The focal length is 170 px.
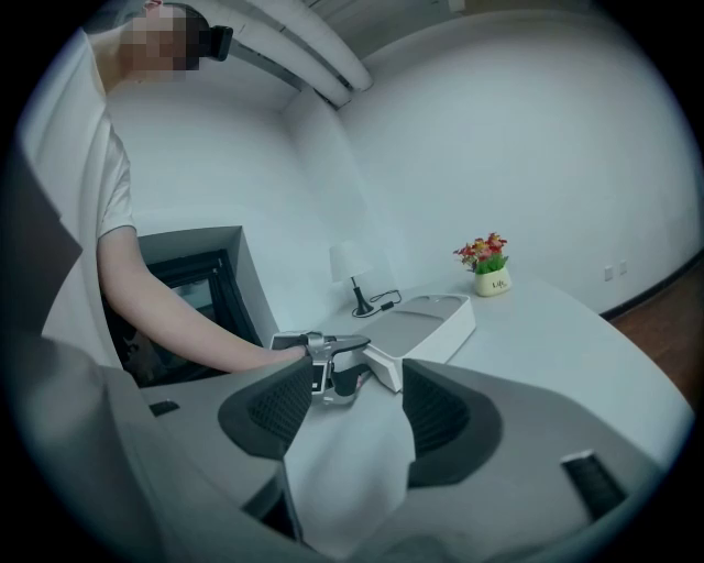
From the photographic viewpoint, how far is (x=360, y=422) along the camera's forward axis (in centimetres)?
21.9

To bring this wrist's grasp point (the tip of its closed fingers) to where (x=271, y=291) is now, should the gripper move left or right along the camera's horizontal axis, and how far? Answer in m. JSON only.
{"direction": "left", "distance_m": 0.382}

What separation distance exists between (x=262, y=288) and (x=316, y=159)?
3.387ft

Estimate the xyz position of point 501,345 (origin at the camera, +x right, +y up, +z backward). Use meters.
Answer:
(0.287, -0.130, -0.248)

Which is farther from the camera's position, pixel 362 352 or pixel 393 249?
pixel 393 249

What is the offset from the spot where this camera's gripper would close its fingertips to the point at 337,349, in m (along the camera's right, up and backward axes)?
(-0.024, -0.073, -0.179)

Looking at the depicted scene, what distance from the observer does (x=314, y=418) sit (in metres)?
0.25

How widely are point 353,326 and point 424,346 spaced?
1.560 feet

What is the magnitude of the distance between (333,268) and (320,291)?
263 mm

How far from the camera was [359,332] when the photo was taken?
40.6 cm

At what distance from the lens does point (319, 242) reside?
110.6 cm

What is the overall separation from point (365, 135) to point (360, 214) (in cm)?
64.3

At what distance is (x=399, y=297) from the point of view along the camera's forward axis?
34.02 inches

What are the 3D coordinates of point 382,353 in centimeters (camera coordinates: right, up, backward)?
(5.0, -13.2, -27.8)

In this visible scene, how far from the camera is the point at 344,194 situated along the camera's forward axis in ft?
3.44

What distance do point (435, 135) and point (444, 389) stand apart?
4.214 feet

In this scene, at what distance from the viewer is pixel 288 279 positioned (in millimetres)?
832

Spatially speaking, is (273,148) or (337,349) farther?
(273,148)

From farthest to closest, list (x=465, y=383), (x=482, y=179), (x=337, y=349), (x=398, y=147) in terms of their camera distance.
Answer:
(x=398, y=147) → (x=482, y=179) → (x=337, y=349) → (x=465, y=383)

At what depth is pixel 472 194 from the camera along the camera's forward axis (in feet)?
2.57

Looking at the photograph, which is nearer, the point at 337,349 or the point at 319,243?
the point at 337,349

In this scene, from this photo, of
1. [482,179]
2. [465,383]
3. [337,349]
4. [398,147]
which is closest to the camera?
[465,383]

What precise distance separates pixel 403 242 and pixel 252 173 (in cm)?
101.6

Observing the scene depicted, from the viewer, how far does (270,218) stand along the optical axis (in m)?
0.82

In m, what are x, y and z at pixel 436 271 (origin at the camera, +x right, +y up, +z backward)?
(0.514, 0.052, -0.977)

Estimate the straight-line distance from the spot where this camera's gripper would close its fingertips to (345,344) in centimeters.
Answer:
20.4

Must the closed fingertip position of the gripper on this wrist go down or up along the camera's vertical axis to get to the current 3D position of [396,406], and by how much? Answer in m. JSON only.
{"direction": "down", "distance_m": 0.159}
